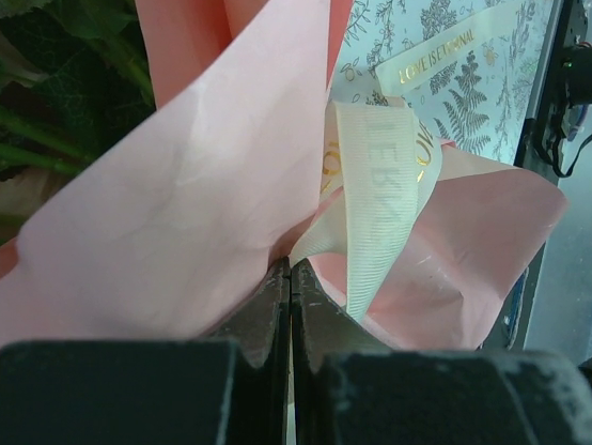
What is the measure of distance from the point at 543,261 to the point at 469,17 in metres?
0.324

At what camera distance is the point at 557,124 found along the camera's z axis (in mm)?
457

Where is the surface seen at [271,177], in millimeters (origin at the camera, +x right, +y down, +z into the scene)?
(-6, -12, 110)

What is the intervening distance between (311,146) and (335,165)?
0.085 ft

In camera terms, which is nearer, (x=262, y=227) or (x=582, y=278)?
(x=262, y=227)

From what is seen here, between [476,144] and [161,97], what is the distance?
0.310m

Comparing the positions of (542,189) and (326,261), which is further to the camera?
(542,189)

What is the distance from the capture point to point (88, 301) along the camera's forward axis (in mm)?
109

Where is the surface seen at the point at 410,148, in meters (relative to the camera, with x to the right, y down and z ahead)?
(0.039, -0.025, 0.140)

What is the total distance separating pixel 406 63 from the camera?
27.6 cm

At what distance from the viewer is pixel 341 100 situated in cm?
23.7

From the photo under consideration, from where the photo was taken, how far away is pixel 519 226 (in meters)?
0.192

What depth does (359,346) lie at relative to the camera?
3.4cm

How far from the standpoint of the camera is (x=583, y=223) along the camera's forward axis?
62.6 centimetres

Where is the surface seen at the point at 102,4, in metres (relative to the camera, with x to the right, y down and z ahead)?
(-0.060, -0.067, 0.126)

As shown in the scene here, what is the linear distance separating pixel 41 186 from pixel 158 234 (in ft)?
0.216

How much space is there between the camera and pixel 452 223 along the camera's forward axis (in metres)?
0.202

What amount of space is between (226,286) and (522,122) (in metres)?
0.417

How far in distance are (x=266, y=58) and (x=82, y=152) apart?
0.281ft

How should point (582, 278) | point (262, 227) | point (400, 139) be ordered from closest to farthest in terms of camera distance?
point (262, 227), point (400, 139), point (582, 278)

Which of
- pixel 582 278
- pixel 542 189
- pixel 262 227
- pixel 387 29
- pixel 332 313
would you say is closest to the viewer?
pixel 332 313

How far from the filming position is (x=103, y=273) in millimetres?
104

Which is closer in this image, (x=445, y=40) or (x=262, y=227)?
(x=262, y=227)
